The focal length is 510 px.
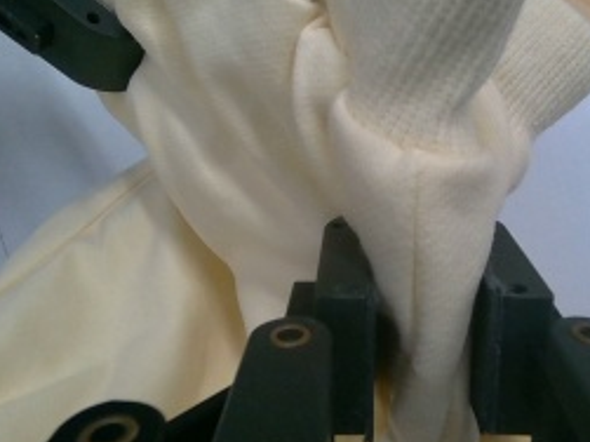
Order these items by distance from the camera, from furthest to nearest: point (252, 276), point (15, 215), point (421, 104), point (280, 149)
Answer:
point (15, 215) > point (252, 276) > point (280, 149) > point (421, 104)

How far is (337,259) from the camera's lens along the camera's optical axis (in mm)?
84

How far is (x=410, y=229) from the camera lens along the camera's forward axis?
73 mm

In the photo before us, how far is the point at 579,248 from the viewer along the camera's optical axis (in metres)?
0.190

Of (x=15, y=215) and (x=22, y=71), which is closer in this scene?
(x=15, y=215)

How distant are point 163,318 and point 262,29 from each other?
125mm

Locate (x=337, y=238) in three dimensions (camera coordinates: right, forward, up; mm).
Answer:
(8, 90, -3)

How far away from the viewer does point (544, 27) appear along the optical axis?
0.253 feet

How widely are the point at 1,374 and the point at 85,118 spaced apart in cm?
13.2

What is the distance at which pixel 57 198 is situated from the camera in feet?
0.794

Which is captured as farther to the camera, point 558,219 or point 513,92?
point 558,219

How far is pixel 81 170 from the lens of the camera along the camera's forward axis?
0.818 feet

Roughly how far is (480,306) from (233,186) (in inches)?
2.31

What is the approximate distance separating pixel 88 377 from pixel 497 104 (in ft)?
0.523

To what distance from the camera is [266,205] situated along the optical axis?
0.109 metres

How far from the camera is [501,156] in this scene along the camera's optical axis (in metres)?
0.075

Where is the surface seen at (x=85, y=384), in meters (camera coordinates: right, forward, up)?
(-0.068, 0.178, -0.054)

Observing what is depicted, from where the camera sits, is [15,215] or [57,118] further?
[57,118]

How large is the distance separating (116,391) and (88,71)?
10.2 cm

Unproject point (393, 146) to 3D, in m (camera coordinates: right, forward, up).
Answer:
(0.014, 0.072, 0.011)

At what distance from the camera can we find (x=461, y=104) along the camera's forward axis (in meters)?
0.069

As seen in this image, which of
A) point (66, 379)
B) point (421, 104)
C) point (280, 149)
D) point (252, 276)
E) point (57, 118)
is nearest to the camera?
point (421, 104)

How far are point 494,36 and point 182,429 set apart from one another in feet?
0.206
